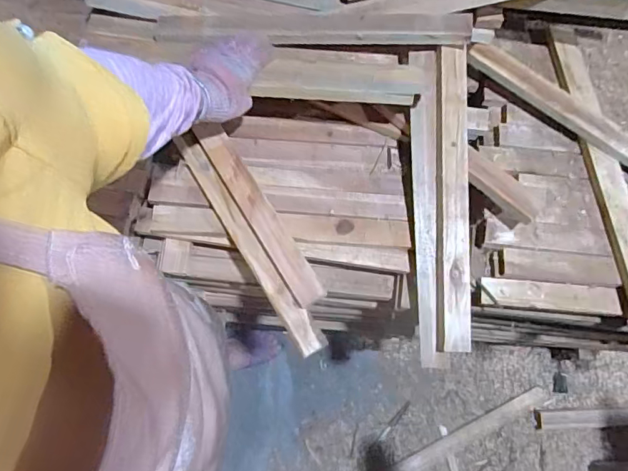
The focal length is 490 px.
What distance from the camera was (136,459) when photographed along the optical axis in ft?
0.73

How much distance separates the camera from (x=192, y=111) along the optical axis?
23.62 inches

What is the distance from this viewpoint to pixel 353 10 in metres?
0.75

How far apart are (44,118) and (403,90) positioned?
20.21 inches

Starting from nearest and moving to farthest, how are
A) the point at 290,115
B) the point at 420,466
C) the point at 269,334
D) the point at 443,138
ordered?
the point at 443,138 < the point at 290,115 < the point at 420,466 < the point at 269,334

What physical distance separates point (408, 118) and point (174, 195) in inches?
15.36

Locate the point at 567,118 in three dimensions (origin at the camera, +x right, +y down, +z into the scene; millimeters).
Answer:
(412, -190, 791)

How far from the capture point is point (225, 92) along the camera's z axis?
66.4 cm

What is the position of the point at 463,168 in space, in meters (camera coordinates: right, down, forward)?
(0.219, -0.098, 0.711)

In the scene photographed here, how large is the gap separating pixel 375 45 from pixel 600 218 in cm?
43.6

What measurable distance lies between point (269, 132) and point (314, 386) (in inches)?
29.69

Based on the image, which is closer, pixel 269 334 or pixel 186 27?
pixel 186 27

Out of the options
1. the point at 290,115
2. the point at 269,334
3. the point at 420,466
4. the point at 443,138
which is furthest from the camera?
the point at 269,334

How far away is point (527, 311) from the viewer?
2.555ft

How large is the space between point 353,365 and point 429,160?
74.4 centimetres

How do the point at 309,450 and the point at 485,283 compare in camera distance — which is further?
the point at 309,450

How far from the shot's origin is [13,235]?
0.21 metres

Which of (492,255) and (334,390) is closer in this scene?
(492,255)

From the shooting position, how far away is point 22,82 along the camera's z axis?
257 mm

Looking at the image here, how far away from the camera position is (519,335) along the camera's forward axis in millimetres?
1046

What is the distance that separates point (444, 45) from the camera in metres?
0.72

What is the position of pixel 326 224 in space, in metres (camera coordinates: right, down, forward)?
(0.019, -0.017, 0.747)

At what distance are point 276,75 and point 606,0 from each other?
0.50 meters
